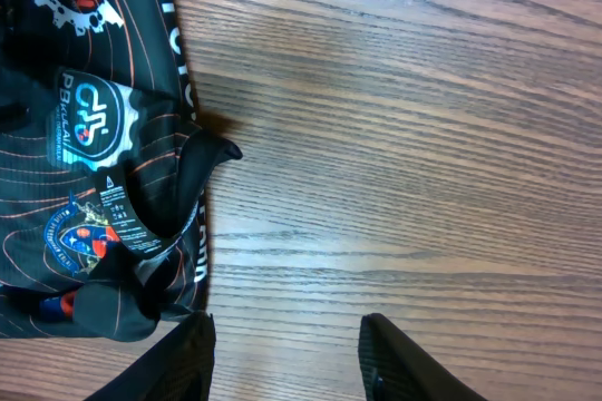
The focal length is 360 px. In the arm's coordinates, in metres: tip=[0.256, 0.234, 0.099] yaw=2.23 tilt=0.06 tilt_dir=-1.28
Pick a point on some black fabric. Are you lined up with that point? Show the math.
Black fabric: pixel (39, 276)
Going straight down, the gripper lands at: (297, 184)
Error right in the image ≈ -0.140 m
Error up in the image ≈ -0.048 m
Image right, in the arm's axes = (cos(yaw), sin(yaw)) = (cos(2.23), sin(2.23)) = (-0.612, 0.790)
Image up, in the arm's axes = (-sin(yaw), cos(yaw)) = (-0.790, -0.612)
Move = error right · image right + error up · image up = -0.140 · (-0.612, 0.790) + (-0.048) · (-0.790, -0.612) = (0.124, -0.081) m
New position = tip + move = (0.256, 0.234) + (0.124, -0.081) = (0.380, 0.153) m
Distance to move = √(0.124² + (-0.081)²) = 0.148 m
Lined up (within 0.02 m)? 0.148 ≥ 0.02, so no
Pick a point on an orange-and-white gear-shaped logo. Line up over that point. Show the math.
Orange-and-white gear-shaped logo: pixel (79, 18)
Going straight down, the gripper lands at: (297, 184)
Error right in the image ≈ -0.095 m
Error up in the image ≈ 0.080 m
Image right, in the arm's axes = (cos(yaw), sin(yaw)) = (cos(2.23), sin(2.23)) = (-0.612, 0.790)
Image up, in the arm's axes = (-sin(yaw), cos(yaw)) = (-0.790, -0.612)
Move = error right · image right + error up · image up = -0.095 · (-0.612, 0.790) + 0.080 · (-0.790, -0.612) = (-0.005, -0.124) m
New position = tip + move = (0.256, 0.234) + (-0.005, -0.124) = (0.251, 0.110) m
Distance to move = √((-0.005)² + (-0.124)²) = 0.124 m
Lined up to begin with (within 0.02 m)? 0.124 ≥ 0.02, so no
